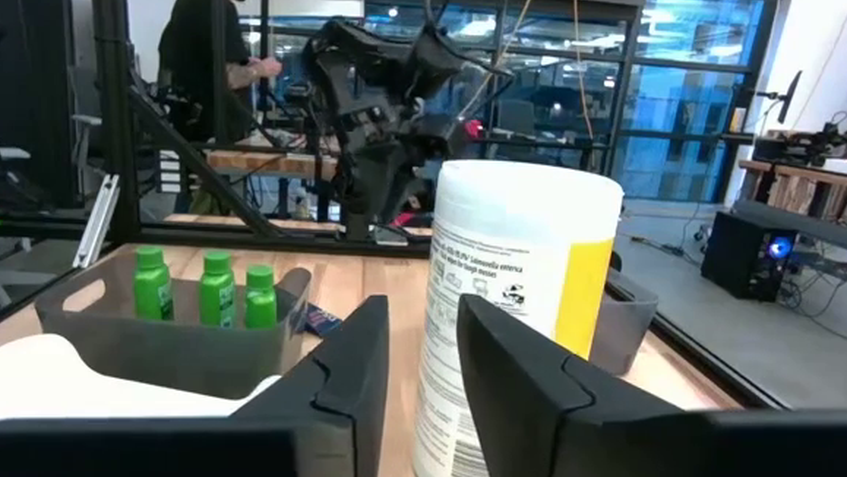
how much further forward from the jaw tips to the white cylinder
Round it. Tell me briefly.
Roughly 13 centimetres.
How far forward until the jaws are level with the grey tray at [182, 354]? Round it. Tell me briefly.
20 centimetres.
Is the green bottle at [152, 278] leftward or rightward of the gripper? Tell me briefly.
Left, no doubt.
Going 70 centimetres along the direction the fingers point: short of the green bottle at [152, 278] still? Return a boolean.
false
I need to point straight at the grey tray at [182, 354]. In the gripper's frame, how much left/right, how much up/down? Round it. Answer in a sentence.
To center the grey tray at [182, 354] on the tool axis, the gripper moves 16 centimetres to the left and 14 centimetres down.
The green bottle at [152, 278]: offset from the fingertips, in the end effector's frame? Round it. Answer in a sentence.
Shift 22 centimetres to the left, 13 centimetres down and 29 centimetres forward.
